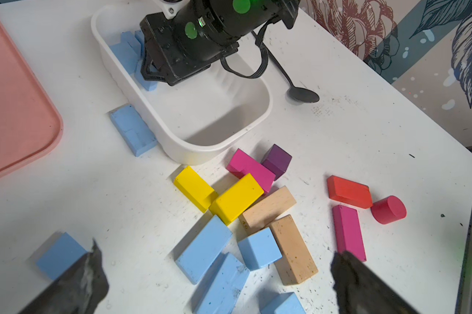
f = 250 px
**Is the gripper to the left of the blue block in the image?**
nope

**Lateral shift needed to align the end effector with the white bin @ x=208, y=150?**
left: 0.007 meters

**how far in front of the tool tip is the blue block, along the approach**
0.083 meters

